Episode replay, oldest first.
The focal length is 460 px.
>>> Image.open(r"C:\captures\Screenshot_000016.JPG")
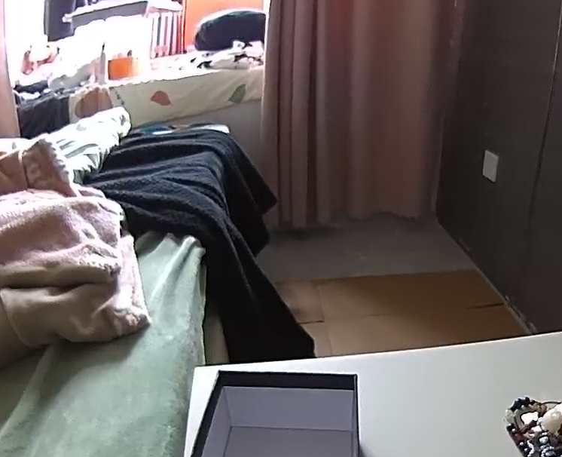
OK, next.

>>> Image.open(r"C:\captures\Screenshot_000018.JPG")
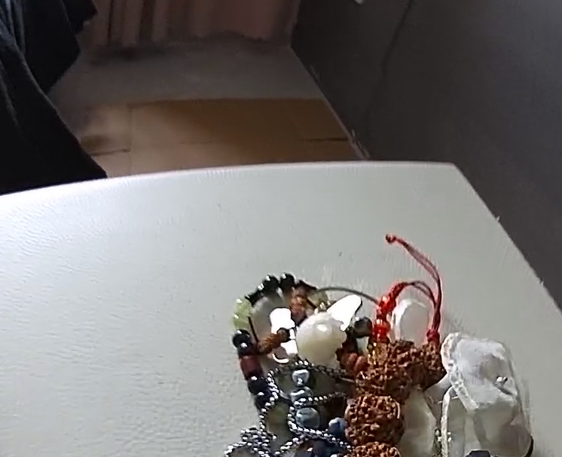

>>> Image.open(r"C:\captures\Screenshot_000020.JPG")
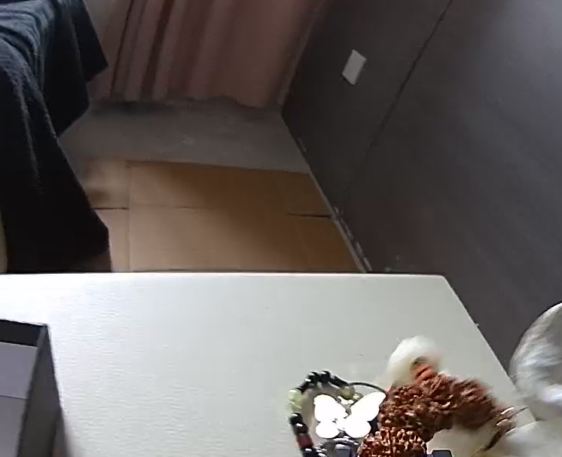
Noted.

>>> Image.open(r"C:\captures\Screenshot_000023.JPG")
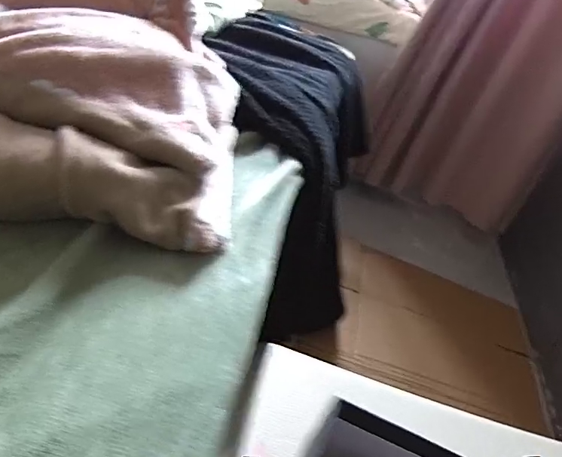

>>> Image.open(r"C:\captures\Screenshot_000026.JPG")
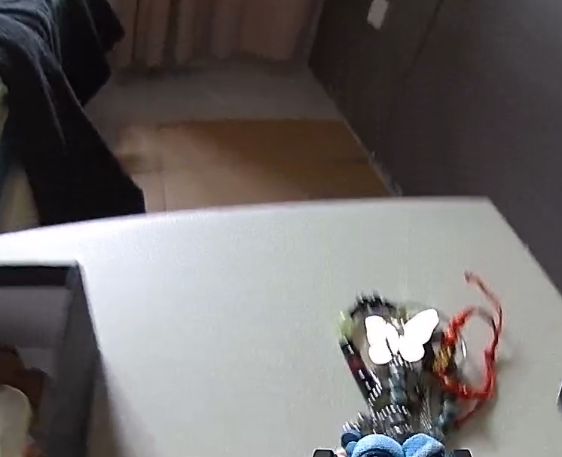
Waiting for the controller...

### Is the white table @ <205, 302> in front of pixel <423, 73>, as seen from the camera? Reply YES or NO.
YES

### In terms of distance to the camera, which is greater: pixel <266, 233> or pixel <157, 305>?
pixel <266, 233>

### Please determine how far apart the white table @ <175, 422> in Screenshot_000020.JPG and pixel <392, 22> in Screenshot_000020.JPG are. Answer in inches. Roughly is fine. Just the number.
44

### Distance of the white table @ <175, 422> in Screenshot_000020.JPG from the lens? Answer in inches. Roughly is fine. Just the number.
8

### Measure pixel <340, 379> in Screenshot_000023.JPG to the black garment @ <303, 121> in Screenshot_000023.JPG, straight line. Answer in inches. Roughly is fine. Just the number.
16

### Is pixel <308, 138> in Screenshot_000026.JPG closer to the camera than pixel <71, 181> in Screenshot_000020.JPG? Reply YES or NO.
NO

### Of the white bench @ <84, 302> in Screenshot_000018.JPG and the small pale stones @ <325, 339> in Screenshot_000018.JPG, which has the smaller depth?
small pale stones

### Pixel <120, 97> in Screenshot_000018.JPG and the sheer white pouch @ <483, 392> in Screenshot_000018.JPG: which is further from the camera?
pixel <120, 97> in Screenshot_000018.JPG

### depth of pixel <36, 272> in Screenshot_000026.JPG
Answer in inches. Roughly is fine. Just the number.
7

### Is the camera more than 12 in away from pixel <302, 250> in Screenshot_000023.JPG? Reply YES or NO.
YES

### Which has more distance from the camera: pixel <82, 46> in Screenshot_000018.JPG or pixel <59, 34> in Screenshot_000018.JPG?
pixel <82, 46> in Screenshot_000018.JPG

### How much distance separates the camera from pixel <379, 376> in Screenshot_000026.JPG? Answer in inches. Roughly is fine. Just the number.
8

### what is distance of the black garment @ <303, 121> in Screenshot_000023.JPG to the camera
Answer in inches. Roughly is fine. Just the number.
25

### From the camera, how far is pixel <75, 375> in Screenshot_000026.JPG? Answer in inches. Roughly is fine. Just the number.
6

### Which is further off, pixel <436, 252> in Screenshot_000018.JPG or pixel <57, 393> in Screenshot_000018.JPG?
pixel <436, 252> in Screenshot_000018.JPG

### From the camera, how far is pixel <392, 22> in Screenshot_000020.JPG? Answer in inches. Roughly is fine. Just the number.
43

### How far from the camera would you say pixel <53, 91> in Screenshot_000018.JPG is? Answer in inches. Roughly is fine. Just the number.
45

